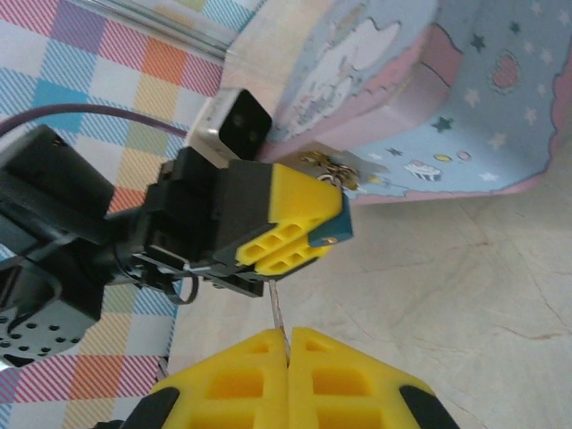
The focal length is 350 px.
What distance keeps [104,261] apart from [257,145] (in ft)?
0.439

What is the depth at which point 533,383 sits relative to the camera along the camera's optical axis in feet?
0.542

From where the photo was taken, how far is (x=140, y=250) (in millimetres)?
180

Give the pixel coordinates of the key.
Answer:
[276, 309]

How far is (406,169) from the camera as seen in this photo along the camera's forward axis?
0.162 metres

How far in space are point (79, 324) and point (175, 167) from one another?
14.6 centimetres

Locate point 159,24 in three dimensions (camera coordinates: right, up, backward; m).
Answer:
(-0.272, 0.426, -0.776)

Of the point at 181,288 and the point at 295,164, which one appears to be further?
the point at 181,288

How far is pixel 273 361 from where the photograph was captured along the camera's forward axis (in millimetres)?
73

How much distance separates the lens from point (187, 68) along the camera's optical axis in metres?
0.830

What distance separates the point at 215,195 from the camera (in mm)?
206

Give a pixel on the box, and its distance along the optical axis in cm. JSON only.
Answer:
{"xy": [483, 116], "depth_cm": 12.7}

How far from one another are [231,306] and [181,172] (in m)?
0.326

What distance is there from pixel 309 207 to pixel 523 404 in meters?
0.139

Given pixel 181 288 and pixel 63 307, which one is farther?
pixel 181 288

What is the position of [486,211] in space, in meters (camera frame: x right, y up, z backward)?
(0.118, 0.003, -0.201)

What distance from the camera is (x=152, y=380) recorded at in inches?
30.06

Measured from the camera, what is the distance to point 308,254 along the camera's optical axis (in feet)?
0.673
